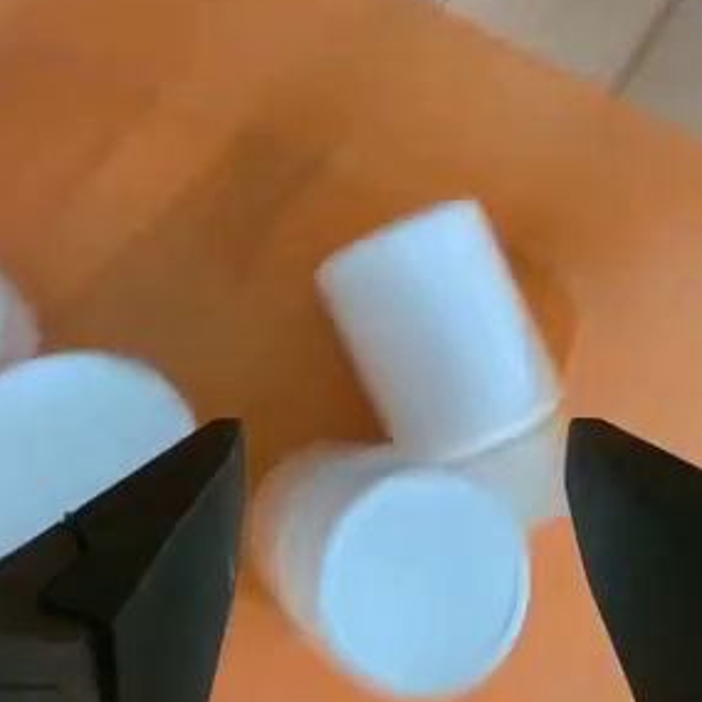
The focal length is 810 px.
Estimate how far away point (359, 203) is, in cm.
21.2
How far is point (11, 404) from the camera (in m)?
0.134
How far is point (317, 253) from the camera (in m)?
0.207
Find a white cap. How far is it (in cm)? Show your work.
Pixel: (433, 320)
Endpoints: (390, 225), (491, 446)
Apparent size = sqrt((491 - 390)^2 + (446 - 225)^2) = 243 px
Real size: about 5.1 cm
Depth = focal length * real size / apparent size = 810 * 5.1 / 243 = 17.0 cm
